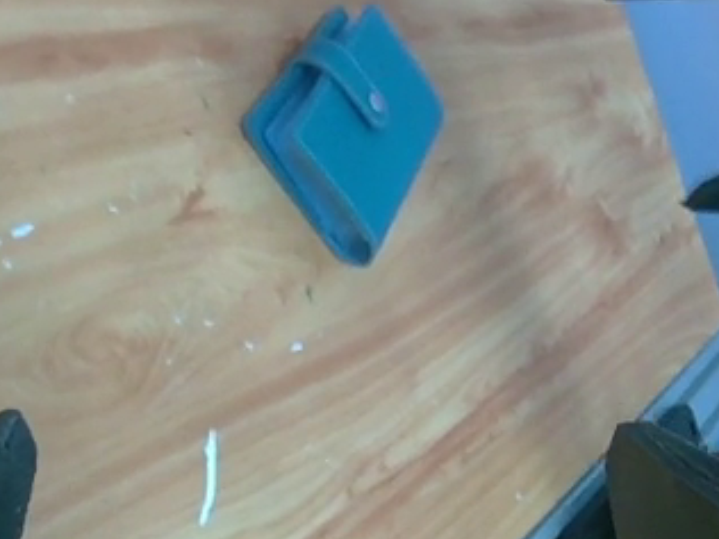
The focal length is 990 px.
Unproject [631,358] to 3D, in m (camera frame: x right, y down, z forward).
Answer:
(0.173, 0.057, 0.631)

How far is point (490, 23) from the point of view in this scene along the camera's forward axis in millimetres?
591

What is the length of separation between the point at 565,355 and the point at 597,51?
25.6 cm

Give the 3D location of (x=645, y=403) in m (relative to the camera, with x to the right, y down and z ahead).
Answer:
(0.182, 0.086, 0.632)

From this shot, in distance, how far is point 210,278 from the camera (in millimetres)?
367

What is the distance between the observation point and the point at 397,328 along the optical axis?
449 millimetres

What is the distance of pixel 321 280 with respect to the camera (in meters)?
0.42

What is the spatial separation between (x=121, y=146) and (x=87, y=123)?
1.5cm

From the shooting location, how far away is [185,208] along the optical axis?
0.37 meters

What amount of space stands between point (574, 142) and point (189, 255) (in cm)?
35.3

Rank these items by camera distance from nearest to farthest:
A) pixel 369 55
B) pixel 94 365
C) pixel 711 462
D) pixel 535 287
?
pixel 711 462
pixel 94 365
pixel 369 55
pixel 535 287

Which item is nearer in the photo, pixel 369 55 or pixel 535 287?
pixel 369 55

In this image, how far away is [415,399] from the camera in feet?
1.47

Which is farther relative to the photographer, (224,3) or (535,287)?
(535,287)

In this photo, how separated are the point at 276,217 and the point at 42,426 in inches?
5.60

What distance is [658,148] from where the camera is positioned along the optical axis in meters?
0.76

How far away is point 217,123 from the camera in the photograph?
1.282 ft

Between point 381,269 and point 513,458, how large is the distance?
127 mm

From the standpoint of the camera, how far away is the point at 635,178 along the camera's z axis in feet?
2.31

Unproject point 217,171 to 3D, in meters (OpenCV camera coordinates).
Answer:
(-0.056, -0.038, 0.384)

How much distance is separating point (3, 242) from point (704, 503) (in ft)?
0.81

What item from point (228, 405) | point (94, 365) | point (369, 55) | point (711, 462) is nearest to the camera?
point (711, 462)

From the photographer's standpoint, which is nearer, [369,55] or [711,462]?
[711,462]
